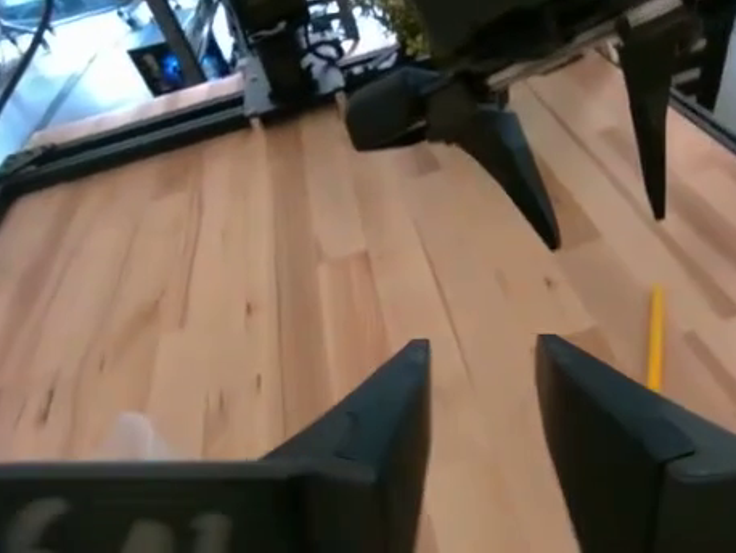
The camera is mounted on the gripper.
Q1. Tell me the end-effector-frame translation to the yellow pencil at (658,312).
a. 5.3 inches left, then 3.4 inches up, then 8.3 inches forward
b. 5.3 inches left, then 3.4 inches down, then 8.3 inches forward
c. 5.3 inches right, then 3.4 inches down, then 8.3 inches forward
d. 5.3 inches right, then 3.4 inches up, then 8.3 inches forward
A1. c

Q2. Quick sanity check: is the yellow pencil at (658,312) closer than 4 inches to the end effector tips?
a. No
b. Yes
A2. a

